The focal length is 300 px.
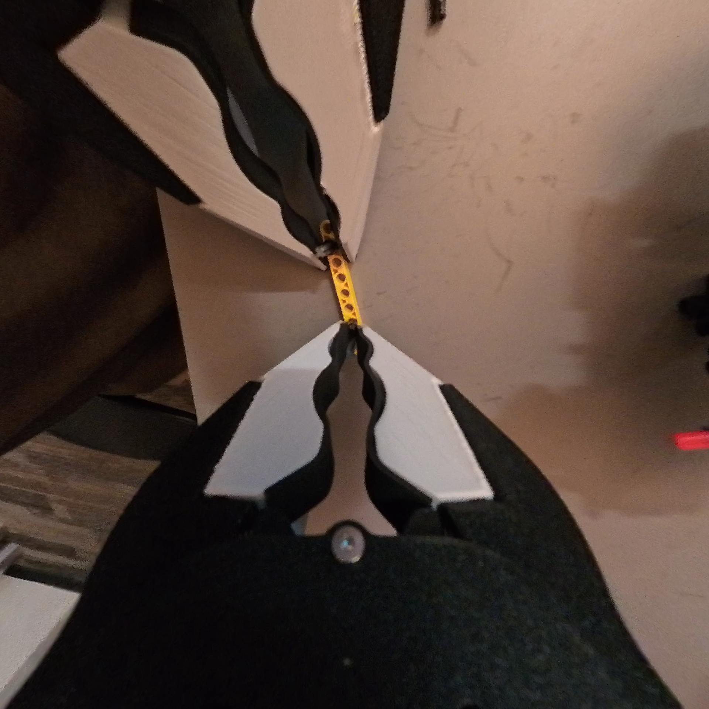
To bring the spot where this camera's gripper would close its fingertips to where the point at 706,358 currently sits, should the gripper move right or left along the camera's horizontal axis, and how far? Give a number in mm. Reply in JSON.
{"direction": "right", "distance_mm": 176}

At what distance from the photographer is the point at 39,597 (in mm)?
2014

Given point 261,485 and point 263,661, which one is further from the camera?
point 261,485

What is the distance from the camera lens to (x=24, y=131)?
0.123m

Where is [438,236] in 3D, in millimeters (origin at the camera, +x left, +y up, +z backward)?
(-41, 57, -144)

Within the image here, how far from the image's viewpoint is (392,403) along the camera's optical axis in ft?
0.288

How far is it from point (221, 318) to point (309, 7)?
147 millimetres

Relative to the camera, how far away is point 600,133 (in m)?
0.118

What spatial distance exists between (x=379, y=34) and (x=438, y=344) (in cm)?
12.7

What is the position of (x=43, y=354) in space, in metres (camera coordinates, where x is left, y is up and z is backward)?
(0.169, 0.000, -0.162)

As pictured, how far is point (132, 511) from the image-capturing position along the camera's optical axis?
60 millimetres

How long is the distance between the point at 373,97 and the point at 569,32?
0.088m

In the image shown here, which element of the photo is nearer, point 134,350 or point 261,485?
point 261,485

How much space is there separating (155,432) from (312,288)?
0.320 meters

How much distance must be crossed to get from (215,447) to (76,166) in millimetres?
161

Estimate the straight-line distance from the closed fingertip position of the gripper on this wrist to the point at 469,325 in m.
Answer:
0.063

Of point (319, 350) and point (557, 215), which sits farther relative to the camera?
point (557, 215)

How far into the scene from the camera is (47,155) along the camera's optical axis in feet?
0.431

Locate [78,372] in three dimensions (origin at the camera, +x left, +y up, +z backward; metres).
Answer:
(0.172, -0.011, -0.186)

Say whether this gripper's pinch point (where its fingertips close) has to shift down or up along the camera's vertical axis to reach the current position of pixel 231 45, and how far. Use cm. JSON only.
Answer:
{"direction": "up", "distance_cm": 11.4}

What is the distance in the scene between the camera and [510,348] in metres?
0.163

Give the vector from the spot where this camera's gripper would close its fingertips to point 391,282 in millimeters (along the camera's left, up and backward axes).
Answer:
(-20, 24, -5)

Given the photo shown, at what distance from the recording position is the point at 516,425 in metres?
0.184

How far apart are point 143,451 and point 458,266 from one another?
16.71 inches

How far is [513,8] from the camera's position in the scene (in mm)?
107

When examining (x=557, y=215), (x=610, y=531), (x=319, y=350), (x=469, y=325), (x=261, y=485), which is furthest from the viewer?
(x=610, y=531)

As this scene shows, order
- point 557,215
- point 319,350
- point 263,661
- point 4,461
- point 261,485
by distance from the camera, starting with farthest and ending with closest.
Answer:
point 4,461
point 557,215
point 319,350
point 261,485
point 263,661
